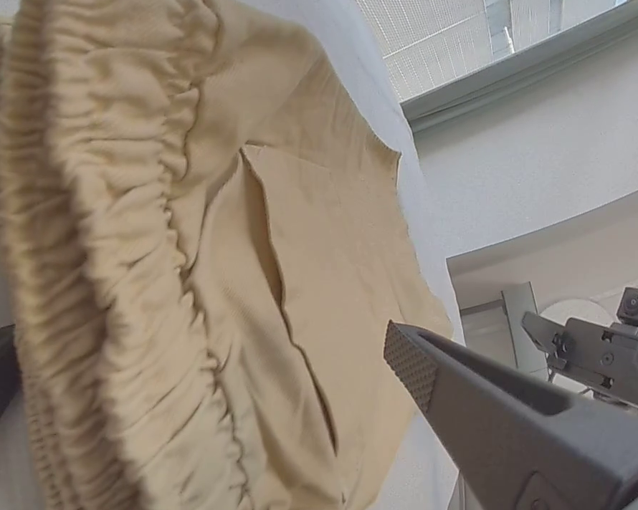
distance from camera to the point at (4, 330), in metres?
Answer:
Somewhere near 0.07m.
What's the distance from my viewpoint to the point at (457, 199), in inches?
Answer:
That's 81in.
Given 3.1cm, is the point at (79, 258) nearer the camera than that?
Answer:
no
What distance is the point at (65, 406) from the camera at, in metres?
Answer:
0.05m, roughly.
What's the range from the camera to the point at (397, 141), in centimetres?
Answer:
About 78cm from the camera.
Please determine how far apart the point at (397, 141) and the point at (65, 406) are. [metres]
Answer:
I get 0.80m.
